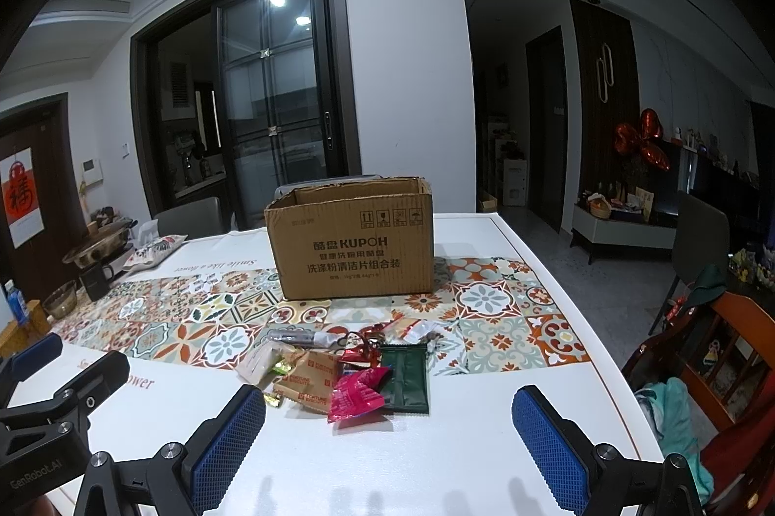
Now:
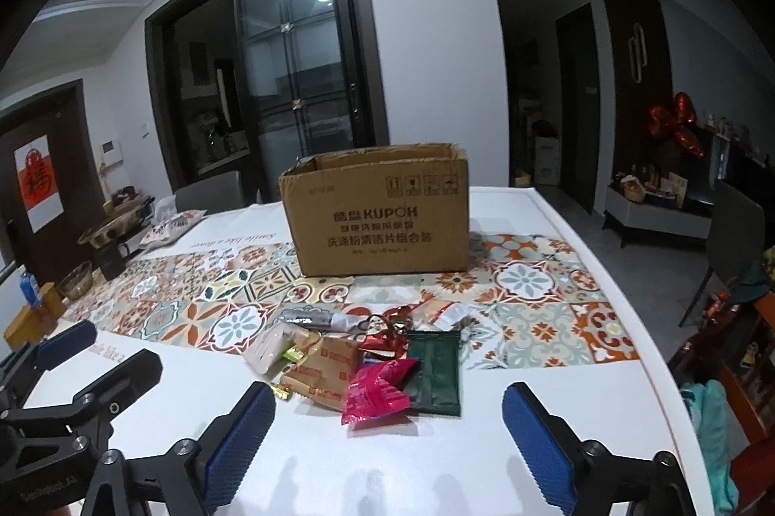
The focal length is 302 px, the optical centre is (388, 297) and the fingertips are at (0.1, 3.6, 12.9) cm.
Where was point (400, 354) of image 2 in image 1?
[375, 365]
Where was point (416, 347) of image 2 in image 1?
[389, 358]
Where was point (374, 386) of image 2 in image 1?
[355, 389]
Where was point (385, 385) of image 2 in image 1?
[364, 388]
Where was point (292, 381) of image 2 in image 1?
[283, 388]
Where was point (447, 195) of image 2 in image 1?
[413, 226]
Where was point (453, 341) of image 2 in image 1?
[421, 352]
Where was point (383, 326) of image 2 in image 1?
[359, 341]
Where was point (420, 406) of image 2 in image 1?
[394, 406]
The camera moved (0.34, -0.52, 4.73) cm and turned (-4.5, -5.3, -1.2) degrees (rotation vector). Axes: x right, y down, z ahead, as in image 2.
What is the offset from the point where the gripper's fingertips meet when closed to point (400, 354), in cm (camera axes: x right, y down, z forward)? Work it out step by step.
Match in image 1: (375, 365)
Lens distortion: too large to triangulate
Estimated depth ≈ 28.7 cm
Right of the camera ≈ 1.1 cm
Down from the camera ≈ 5.6 cm
Offset = (right, down, depth) - fingertips = (1.1, 5.6, 28.7) - (0.1, 3.6, 12.9) = (1.0, 2.0, 15.8) cm
Between the fingers? no
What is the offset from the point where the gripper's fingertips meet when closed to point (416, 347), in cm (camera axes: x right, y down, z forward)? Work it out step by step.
Match in image 1: (389, 358)
Lens distortion: too large to triangulate
Estimated depth ≈ 28.1 cm
Right of the camera = (x - centre x) · depth / focal length = (416 - 388) · 28.1 / 302 = 2.6 cm
Down from the camera = (y - centre y) · depth / focal length = (347 - 297) · 28.1 / 302 = 4.7 cm
Offset = (right, down, depth) - fingertips = (2.6, 4.7, 28.1) - (0.1, 3.6, 12.9) = (2.5, 1.1, 15.2) cm
Between the fingers? no
